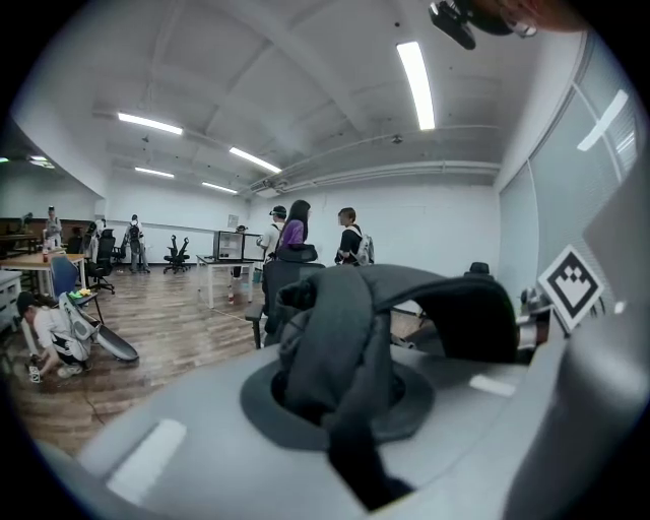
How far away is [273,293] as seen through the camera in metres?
1.169

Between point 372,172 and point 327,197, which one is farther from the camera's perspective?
point 327,197

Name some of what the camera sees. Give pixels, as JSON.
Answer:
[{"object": "chair", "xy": [276, 289]}]

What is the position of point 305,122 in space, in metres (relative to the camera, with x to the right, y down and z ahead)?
(-0.467, -2.929, 2.605)

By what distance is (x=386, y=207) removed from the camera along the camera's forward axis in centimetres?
316.1

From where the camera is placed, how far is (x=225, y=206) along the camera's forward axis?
546.8 centimetres

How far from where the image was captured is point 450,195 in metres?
2.412

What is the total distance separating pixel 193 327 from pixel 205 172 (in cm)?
513.1

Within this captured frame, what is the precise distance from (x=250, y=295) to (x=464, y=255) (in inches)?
161.29

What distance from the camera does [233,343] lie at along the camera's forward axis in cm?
143.6

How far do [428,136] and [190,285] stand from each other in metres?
6.013

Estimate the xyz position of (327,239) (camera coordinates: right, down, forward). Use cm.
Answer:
(1.1, -53.8, 399.4)

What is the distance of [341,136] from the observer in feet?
9.937

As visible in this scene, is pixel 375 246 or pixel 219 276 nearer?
pixel 375 246

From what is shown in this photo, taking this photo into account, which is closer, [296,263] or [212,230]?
[296,263]

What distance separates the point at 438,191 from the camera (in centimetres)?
254.4

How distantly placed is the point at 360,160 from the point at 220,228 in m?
5.700

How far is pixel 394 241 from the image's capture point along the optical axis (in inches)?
120.35
